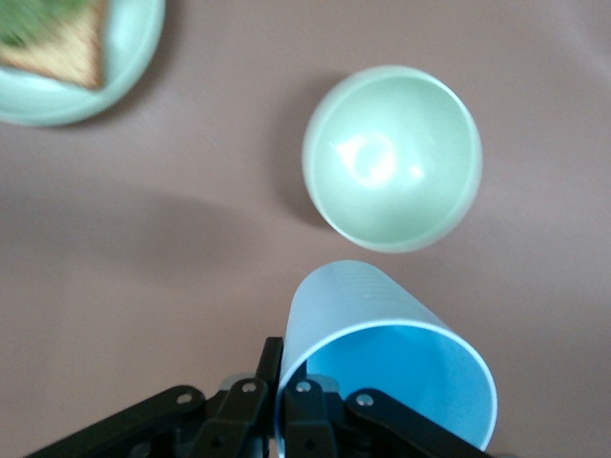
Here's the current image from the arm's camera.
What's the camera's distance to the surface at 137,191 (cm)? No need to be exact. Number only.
31
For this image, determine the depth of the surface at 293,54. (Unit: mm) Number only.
307
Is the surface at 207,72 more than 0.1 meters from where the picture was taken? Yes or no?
yes
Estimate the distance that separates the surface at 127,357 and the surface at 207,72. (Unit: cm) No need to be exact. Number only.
27
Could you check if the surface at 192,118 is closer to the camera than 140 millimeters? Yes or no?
no
